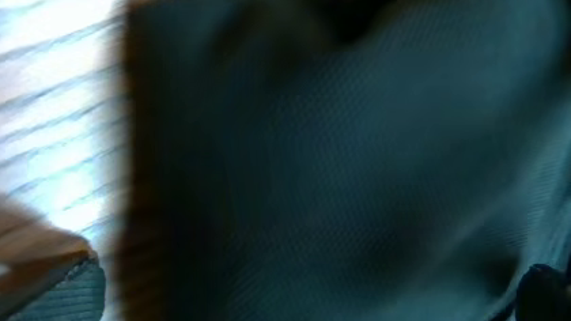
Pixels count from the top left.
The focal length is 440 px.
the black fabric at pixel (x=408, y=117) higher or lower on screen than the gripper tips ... higher
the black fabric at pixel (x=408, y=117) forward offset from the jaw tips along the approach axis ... 0.03 meters
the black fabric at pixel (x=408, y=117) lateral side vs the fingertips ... right
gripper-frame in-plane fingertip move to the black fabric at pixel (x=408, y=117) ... right 0.02 meters, up 0.03 meters
